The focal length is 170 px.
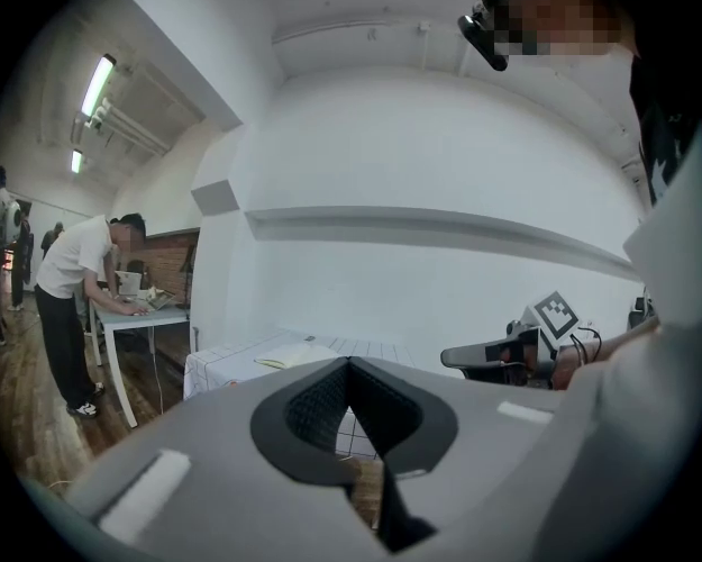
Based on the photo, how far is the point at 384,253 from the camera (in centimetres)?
96.8

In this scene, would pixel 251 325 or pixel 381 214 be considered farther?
pixel 251 325

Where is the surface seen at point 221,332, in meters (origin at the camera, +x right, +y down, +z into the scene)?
(-0.801, 0.321, 0.884)

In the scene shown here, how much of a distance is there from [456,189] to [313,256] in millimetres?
913

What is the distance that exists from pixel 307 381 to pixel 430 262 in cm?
99.5

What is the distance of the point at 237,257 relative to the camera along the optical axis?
0.952 metres

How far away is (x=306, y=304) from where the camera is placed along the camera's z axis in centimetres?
101.7

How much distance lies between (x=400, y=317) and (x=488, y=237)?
2.481 feet

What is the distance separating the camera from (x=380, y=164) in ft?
2.728

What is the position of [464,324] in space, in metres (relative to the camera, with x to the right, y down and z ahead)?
(0.668, 0.258, 0.877)

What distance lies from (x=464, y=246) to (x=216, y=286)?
5.112ft

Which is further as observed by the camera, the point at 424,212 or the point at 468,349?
the point at 424,212

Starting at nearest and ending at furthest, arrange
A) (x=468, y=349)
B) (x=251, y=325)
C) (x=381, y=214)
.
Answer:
(x=468, y=349)
(x=381, y=214)
(x=251, y=325)

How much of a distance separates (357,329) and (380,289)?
10.59 inches

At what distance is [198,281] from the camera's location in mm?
944

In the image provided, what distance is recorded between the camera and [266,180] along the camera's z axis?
937mm

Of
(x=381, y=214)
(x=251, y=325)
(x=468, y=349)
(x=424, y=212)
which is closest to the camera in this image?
(x=468, y=349)

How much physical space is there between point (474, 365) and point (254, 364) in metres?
0.626

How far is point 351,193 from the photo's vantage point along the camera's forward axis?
2.781 ft

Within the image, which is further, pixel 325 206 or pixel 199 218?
pixel 199 218

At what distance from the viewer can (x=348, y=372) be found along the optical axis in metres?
0.097

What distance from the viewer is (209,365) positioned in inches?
16.66

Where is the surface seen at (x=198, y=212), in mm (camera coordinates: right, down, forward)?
(-1348, -594, 1130)
